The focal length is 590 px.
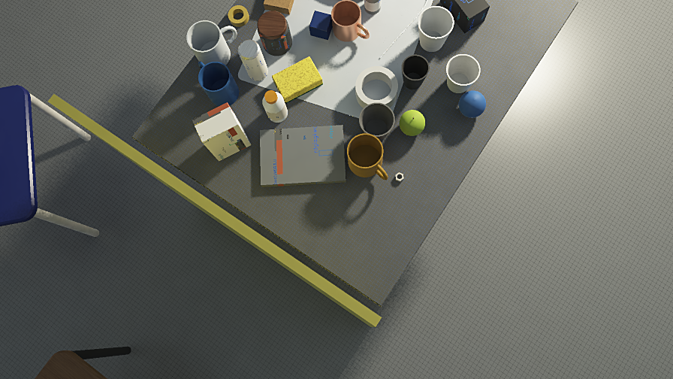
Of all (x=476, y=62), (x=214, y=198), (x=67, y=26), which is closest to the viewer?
(x=476, y=62)

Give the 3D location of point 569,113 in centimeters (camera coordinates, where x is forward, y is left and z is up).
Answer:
(222.6, -87.7, 28.4)

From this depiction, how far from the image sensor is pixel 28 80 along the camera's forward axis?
2365 millimetres

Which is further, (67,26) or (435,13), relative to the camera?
(67,26)

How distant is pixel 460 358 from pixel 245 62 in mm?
1262

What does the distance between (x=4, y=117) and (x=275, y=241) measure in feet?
3.165

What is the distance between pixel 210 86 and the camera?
60.59 inches

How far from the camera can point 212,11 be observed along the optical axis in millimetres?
2395

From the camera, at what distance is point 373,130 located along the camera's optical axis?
149.5 cm

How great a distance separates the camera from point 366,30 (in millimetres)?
1493

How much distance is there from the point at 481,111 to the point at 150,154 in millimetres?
1349

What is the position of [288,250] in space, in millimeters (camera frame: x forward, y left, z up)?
(2161, 177, -221)

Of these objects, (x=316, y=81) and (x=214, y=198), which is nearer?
(x=316, y=81)

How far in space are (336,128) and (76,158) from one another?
4.189ft

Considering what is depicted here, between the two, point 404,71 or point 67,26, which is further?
point 67,26

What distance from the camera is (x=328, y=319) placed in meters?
2.098

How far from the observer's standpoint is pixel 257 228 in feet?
7.166

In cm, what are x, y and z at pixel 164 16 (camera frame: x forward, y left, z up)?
(240.1, 69.6, 70.2)

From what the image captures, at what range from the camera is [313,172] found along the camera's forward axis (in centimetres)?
146.4

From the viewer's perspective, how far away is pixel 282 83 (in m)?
1.501

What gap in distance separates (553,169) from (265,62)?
1214mm

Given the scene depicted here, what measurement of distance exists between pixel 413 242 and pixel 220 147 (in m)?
0.519

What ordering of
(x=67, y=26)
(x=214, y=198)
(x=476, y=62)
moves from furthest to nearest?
(x=67, y=26), (x=214, y=198), (x=476, y=62)
